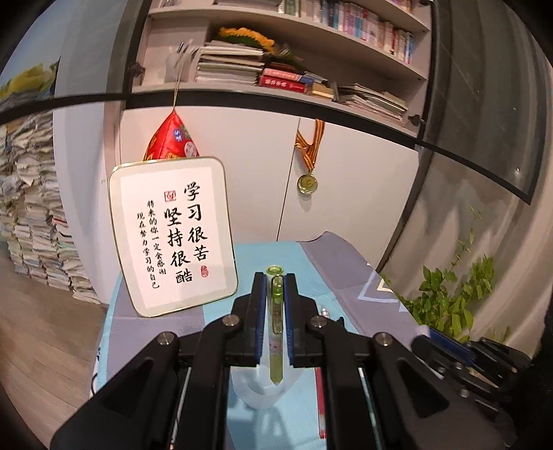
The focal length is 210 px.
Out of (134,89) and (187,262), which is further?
(134,89)

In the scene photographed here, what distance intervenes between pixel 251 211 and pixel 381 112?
641 mm

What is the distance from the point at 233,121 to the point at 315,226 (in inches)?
17.46

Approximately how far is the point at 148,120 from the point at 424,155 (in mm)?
983

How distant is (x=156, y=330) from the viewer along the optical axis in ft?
0.860

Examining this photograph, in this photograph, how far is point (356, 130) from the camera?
588mm

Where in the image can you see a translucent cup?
(260, 387)

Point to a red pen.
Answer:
(319, 398)

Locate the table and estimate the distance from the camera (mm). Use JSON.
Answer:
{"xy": [249, 255], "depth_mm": 470}

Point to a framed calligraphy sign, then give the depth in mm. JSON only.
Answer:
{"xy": [173, 235], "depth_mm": 296}

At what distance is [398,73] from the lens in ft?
1.993

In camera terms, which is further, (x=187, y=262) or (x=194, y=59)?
(x=194, y=59)

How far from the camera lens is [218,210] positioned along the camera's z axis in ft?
1.101

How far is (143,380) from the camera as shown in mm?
44

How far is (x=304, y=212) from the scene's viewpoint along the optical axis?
70.2cm

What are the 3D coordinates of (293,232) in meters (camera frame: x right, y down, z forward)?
(0.056, 0.023, 0.737)

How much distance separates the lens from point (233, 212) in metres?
0.646

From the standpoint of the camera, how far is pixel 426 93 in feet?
1.812

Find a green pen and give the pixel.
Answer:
(276, 322)

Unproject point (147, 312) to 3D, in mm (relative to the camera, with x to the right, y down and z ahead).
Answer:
(-211, 139, 275)

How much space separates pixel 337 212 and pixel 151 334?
26.16 inches

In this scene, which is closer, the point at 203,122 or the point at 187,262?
the point at 187,262
